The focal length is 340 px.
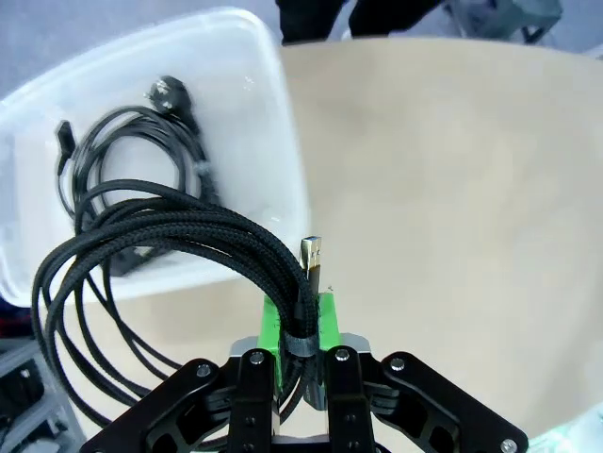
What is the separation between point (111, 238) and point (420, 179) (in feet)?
1.050

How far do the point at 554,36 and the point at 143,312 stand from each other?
1.927 m

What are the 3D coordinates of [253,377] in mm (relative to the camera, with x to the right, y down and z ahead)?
(-14, 44, 96)

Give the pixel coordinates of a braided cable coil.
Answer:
(216, 235)

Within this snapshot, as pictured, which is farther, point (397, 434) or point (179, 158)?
point (397, 434)

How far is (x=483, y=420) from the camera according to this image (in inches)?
2.81

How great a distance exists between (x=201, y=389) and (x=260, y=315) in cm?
28.2

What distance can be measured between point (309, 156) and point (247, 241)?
246mm

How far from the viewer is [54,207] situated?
0.347 m

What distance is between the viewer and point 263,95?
1.115ft

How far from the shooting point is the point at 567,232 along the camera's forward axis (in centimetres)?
36.2

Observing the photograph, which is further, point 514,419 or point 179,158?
point 514,419

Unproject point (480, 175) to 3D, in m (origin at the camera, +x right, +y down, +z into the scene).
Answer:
(0.209, -0.066, 0.356)

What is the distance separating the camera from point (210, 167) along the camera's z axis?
32.6 centimetres

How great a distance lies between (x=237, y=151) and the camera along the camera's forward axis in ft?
1.138

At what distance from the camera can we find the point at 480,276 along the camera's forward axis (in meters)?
0.366

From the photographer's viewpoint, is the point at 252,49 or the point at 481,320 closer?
the point at 252,49

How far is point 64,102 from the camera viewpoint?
28.8cm
